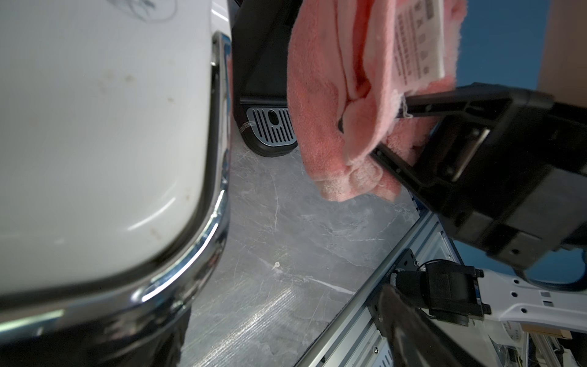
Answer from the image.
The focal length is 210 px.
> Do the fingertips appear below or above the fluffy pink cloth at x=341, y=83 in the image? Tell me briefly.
In the image, the fingertips are below the fluffy pink cloth at x=341, y=83.
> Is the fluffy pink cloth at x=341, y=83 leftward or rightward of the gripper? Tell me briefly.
I'd say right.
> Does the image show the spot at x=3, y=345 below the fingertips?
Yes.
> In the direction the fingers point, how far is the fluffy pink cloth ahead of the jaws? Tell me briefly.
About 6.8 cm, forward only.
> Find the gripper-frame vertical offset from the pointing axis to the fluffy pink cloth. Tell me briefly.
Move 8.1 cm up.
